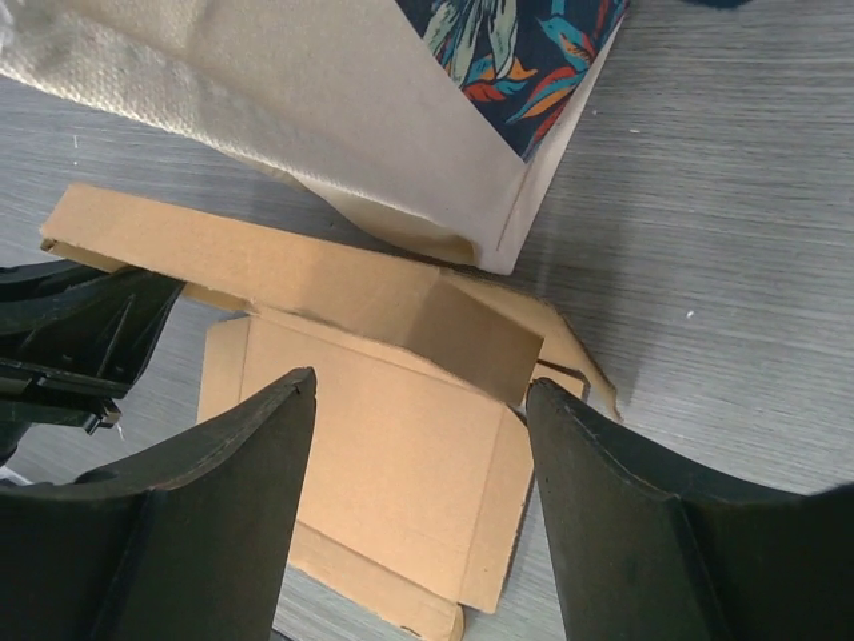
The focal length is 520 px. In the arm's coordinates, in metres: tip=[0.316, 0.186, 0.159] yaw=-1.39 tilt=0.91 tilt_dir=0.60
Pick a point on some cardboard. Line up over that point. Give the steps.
Cardboard: pixel (422, 353)
Going straight down, the gripper lands at: (467, 366)
Error right in the image ≈ -0.010 m
Error up in the image ≈ 0.006 m
Image right, in the arm's axes = (cos(yaw), sin(yaw)) = (cos(-1.39), sin(-1.39)) = (0.180, -0.984)
Image up, in the arm's axes = (-sin(yaw), cos(yaw)) = (0.984, 0.180)
Move = error right × image right + error up × image up = -0.010 × (0.180, -0.984) + 0.006 × (0.984, 0.180) = (0.004, 0.011) m
New position = tip + move = (0.316, 0.186) + (0.004, 0.011) = (0.320, 0.197) m
Distance to move = √(0.004² + 0.011²) = 0.012 m
Lined up before the move (within 0.02 m)? 0.012 < 0.02, so yes
